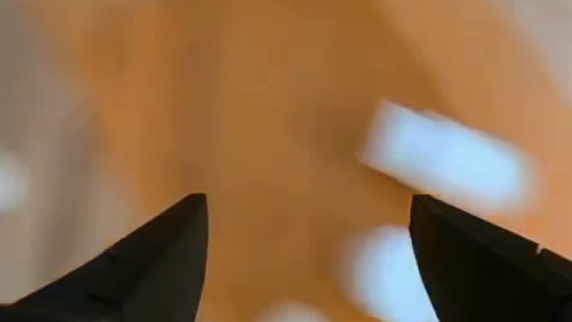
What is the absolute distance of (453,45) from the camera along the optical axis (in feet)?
0.887

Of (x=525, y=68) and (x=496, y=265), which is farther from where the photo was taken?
(x=525, y=68)

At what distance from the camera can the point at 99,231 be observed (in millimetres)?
247

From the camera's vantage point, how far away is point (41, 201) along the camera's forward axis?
0.250 m

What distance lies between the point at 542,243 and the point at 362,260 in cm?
10.1

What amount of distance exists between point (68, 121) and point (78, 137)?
1.2 cm

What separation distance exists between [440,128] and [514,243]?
0.190 m

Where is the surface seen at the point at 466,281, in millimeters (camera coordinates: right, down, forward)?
(33, 22, 83)

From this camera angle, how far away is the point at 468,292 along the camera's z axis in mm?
82

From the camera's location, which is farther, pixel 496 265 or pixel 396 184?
pixel 396 184

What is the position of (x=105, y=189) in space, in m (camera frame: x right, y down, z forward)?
(-0.104, 0.016, 0.252)

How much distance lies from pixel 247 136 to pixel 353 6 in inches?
4.27

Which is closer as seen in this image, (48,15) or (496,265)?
(496,265)

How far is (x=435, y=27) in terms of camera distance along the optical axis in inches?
10.74

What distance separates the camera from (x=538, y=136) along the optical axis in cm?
26.1

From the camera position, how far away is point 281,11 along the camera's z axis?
0.275 m

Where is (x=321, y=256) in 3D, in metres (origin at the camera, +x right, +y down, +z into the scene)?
(0.019, 0.052, 0.244)

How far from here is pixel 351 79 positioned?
26.5cm

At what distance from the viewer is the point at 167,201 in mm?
250

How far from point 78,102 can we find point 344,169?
0.540 ft

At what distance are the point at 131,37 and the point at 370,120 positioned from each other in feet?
0.511
